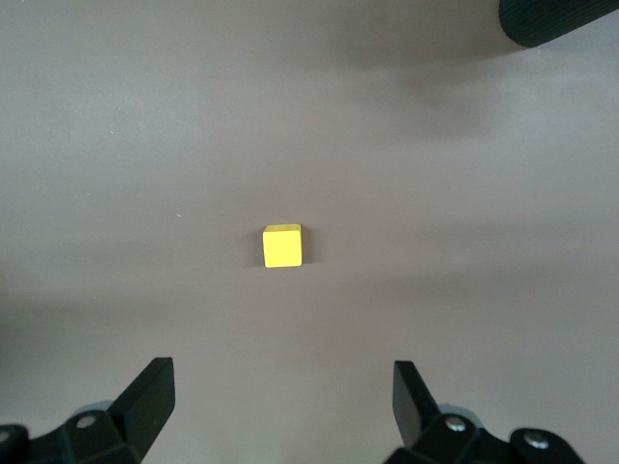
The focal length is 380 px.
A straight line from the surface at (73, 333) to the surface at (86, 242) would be 155 mm long.
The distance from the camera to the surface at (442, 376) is 602 mm.
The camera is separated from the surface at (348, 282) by 566 mm.
